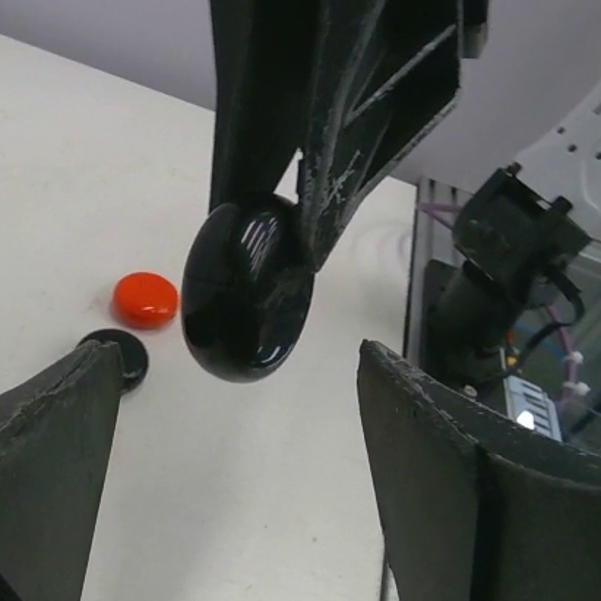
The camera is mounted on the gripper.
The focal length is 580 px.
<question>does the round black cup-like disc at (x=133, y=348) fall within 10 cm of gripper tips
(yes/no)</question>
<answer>No</answer>
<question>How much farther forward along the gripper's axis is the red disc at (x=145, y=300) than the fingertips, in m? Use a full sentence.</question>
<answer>The approach depth from the fingertips to the red disc at (x=145, y=300) is about 0.17 m.</answer>
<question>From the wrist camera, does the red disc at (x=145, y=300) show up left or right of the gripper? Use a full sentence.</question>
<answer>In this image, the red disc at (x=145, y=300) sits on the gripper's left.</answer>
